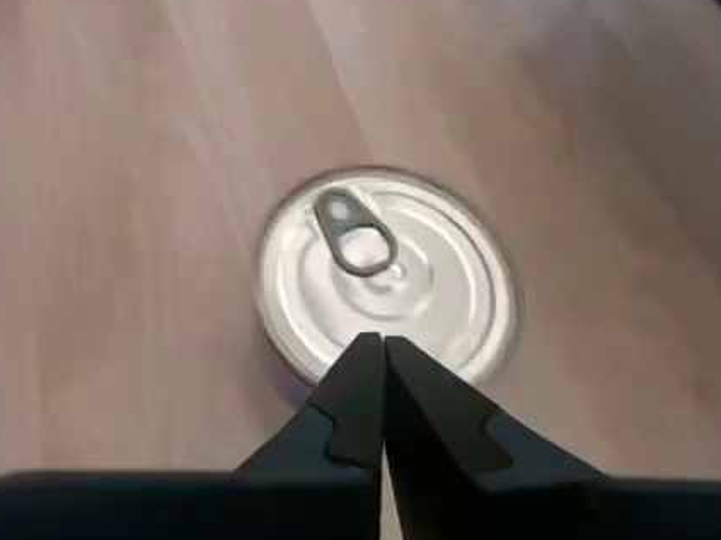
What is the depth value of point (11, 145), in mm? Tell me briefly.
Relative to the camera, point (11, 145) sits at a depth of 211 mm.
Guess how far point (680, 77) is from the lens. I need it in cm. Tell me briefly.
The camera sees point (680, 77) at a depth of 34.2 cm.
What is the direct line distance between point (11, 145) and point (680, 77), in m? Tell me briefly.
As the crow flies, point (11, 145) to point (680, 77) is 0.367 m.
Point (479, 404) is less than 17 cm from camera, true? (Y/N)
Y.
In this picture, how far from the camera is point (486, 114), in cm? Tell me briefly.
Point (486, 114) has a depth from the camera of 28.4 cm.
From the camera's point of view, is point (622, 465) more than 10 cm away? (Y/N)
Y.
